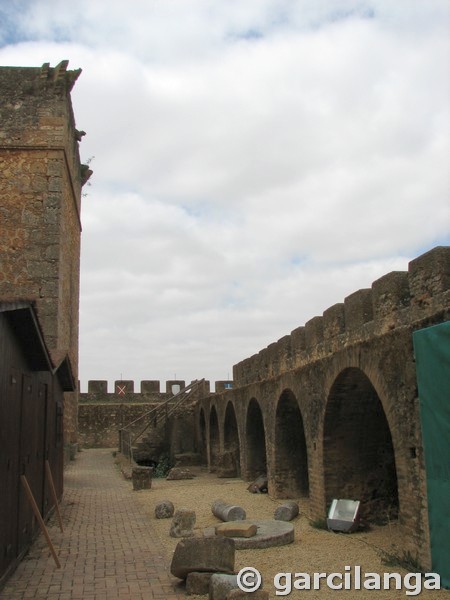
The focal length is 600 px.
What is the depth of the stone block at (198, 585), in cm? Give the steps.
Endpoints: (185, 583), (210, 583)
True size ≈ 23.6 cm
Size in the image = 210 - 185 = 25 px
Distance from the camera = focal length · true size / size in the image = 600 · 23.6 / 25 = 566.4 cm
